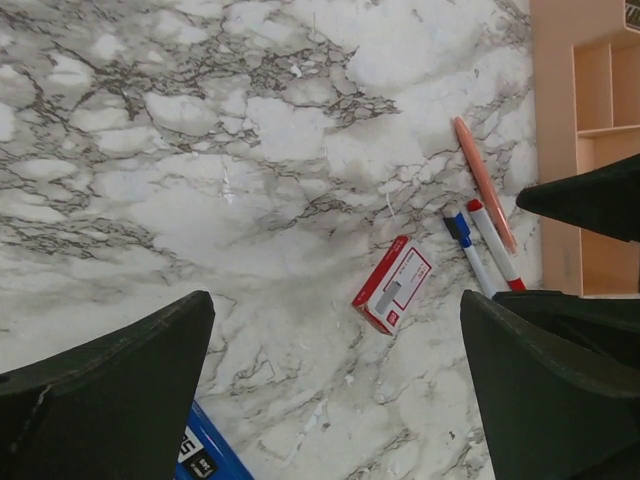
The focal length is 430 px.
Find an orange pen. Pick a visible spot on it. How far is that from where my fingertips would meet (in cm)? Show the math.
Where the fingertips would meet: pixel (334, 300), depth ~ 14.9 cm
Orange pen: pixel (465, 135), depth ~ 37.5 cm
Forward = object depth - fingertip depth = 37.5 - 14.9 = 22.6 cm
Right of the fingertips ~ 10.2 cm
Down from the fingertips ~ -11.4 cm
Distance = sqrt(forward**2 + right**2 + down**2) = sqrt(22.6**2 + 10.2**2 + (-11.4)**2) = 27.3 cm
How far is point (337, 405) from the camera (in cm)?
31.8
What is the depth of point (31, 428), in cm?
6.4
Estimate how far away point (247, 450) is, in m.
0.280
